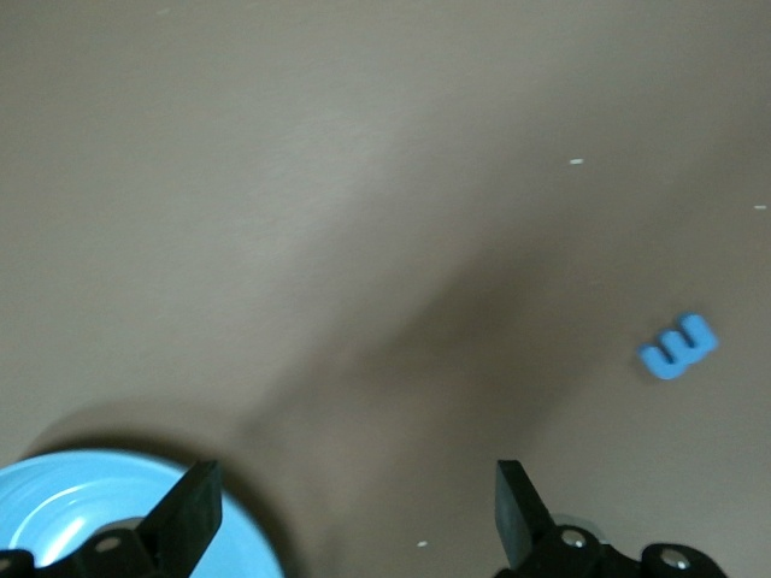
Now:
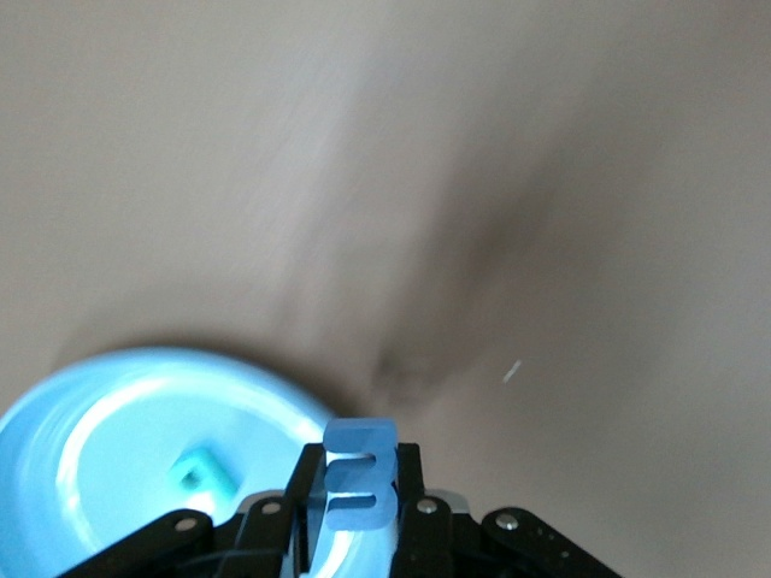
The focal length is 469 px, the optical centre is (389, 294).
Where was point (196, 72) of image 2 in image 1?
[276, 260]
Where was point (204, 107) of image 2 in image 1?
[271, 285]
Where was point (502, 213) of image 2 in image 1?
[459, 430]
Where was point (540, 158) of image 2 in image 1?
[497, 402]
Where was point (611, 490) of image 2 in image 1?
out of view
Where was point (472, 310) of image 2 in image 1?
[415, 490]
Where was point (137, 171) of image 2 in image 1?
[200, 309]
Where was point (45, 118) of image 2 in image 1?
[144, 248]
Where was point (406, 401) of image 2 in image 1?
[341, 543]
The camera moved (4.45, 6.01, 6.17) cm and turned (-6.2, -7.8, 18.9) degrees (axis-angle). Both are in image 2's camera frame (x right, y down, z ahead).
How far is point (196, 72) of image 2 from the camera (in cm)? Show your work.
In image 1: (276, 260)
Lens distortion: small
With the camera's turn undone = (276, 260) rotated by (6.2, 7.8, -18.9) degrees = (327, 238)
Disparity in y = 238 - 72 = 166 px
Pixels from centre = 238 - 294 = -56 px
Depth = (focal length × move down - pixels from centre × move ahead) / disparity = (469 × 6.01 - (-56) × 6.17) / 166 = (2818.69 - (-345.52)) / 166 = 3164.21 / 166 = 19.1 cm
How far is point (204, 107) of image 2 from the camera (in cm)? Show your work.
In image 1: (271, 285)
Lens distortion: small
With the camera's turn undone = (271, 285) rotated by (6.2, 7.8, -18.9) degrees = (331, 263)
Disparity in y = 263 - 107 = 156 px
Pixels from centre = 263 - 294 = -31 px
Depth = (focal length × move down - pixels from centre × move ahead) / disparity = (469 × 6.01 - (-31) × 6.17) / 156 = (2818.69 - (-191.27)) / 156 = 3009.96 / 156 = 19.3 cm
